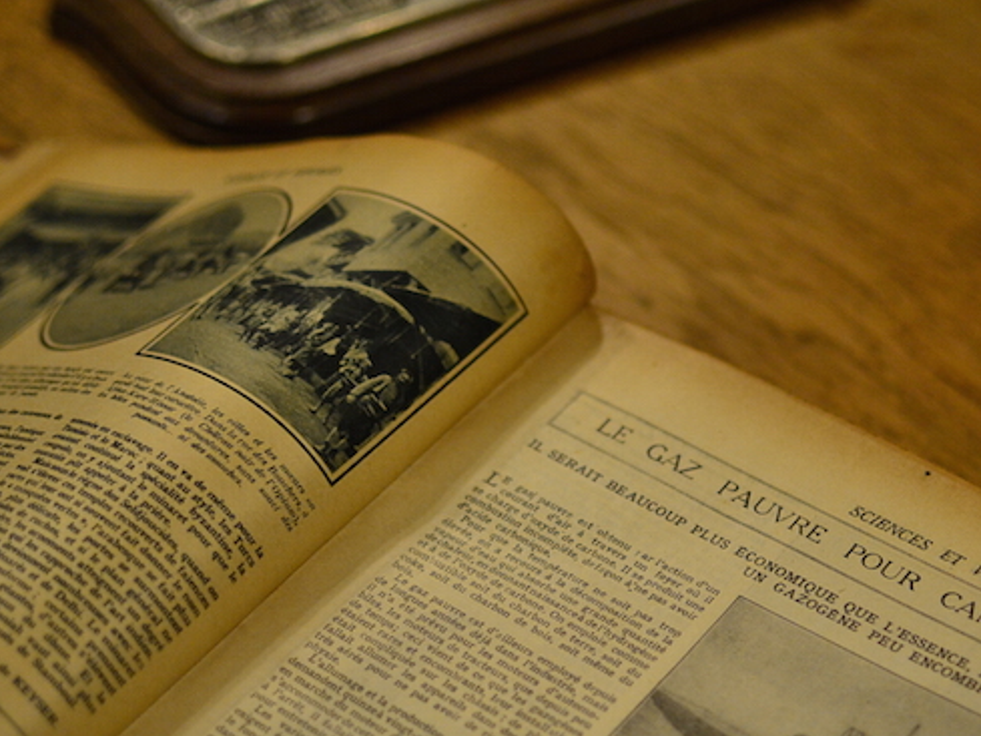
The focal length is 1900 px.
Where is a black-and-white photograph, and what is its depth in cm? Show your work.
Position in the image: (346, 321)
Endpoints: (153, 353), (498, 273)
Size in pixels = √((498 - 153)² + (353 - 273)²) = 354 px
Physical size ≈ 7.5 cm
Distance = focal length · physical size / size in pixels = 1900 · 7.5 / 354 = 40.3 cm
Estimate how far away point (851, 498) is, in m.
0.399
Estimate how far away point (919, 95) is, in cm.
49.8
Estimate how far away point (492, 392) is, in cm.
42.5
